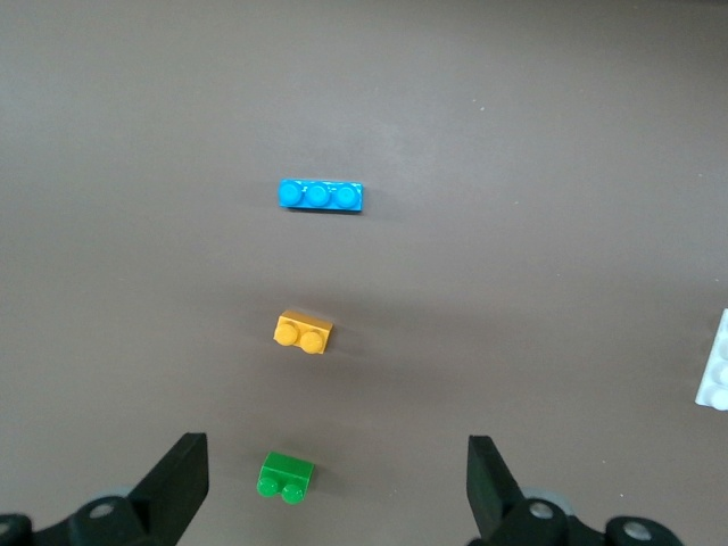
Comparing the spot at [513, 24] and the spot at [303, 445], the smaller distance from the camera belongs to the spot at [513, 24].
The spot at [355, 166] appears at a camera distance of 21.2 inches.
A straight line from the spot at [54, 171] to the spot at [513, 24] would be 23.2 inches long.
